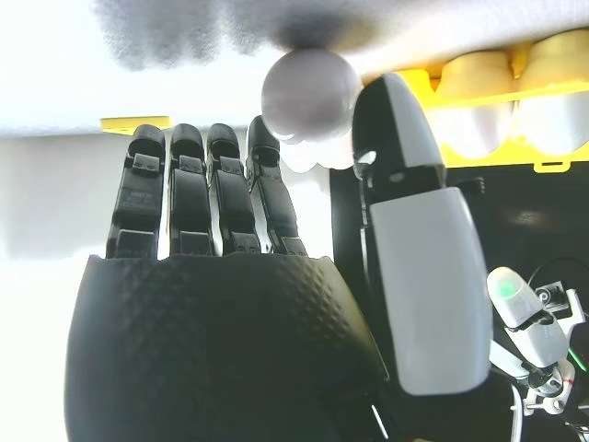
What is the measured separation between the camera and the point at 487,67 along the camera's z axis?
150mm

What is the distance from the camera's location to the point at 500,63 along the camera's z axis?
5.91 inches

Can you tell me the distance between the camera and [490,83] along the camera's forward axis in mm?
149

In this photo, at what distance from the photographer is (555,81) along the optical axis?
0.128 meters

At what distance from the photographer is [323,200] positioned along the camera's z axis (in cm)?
52.4

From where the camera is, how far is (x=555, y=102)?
0.453 ft

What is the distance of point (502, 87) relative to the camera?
0.486 feet

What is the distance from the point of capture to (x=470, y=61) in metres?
0.154
